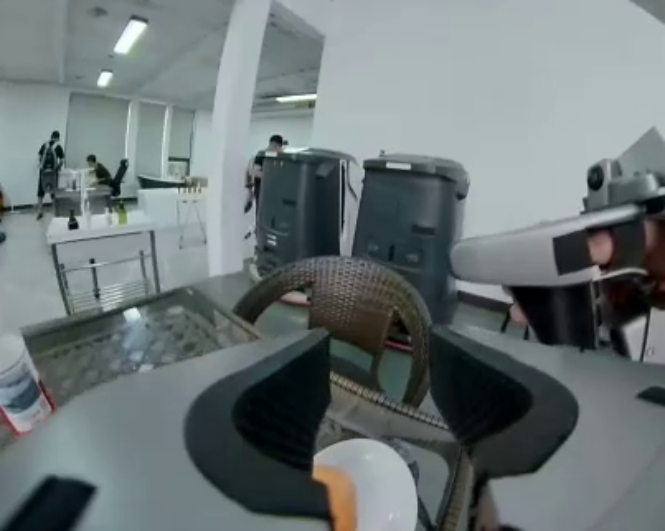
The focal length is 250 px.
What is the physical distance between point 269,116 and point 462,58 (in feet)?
17.51

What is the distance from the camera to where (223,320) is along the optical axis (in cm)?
48.4

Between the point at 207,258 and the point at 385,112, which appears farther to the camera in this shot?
the point at 207,258

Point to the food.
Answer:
(339,502)

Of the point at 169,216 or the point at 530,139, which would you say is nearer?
the point at 530,139

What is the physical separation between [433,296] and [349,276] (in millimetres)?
660

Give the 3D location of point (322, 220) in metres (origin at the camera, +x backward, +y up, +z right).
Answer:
(-1.598, 0.289, -0.068)

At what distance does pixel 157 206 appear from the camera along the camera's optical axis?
147.69 inches

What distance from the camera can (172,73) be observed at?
3.32 meters

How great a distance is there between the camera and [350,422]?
317 mm

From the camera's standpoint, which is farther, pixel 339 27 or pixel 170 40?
pixel 170 40

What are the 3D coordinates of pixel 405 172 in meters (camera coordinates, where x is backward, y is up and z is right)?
(-1.038, 0.419, 0.325)

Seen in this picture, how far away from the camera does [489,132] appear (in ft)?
4.46

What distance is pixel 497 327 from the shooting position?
1.54 meters

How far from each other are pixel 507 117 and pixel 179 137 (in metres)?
6.67

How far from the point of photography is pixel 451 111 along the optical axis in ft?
4.79

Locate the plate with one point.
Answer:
(378, 515)

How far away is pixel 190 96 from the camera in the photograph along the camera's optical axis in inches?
180.28

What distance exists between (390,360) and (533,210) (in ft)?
4.51
